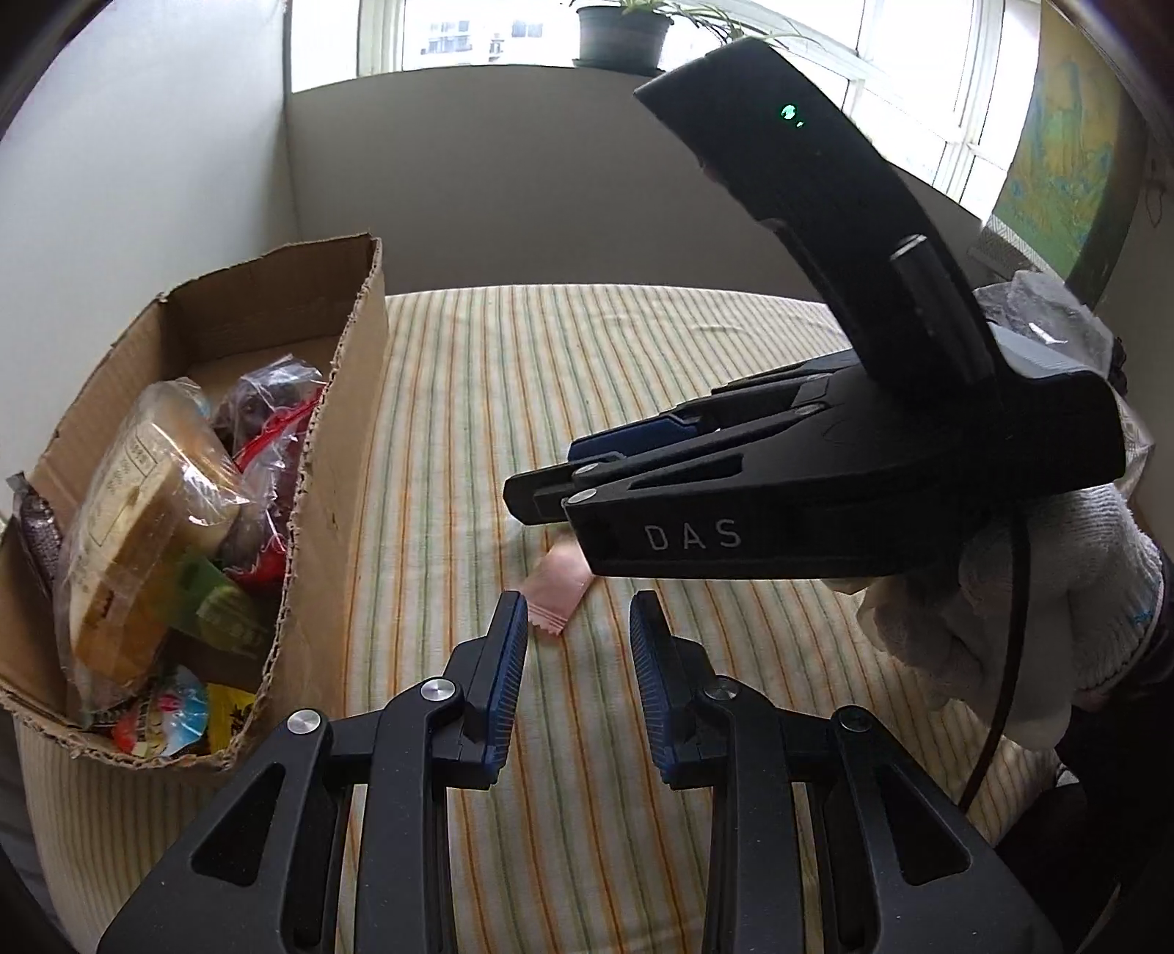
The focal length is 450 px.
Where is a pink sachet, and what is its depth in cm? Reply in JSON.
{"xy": [556, 584], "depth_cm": 15.3}
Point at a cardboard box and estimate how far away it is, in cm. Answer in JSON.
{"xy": [312, 299], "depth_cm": 22.0}
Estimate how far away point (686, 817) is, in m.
0.107
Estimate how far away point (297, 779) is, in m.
0.050
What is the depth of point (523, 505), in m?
0.160
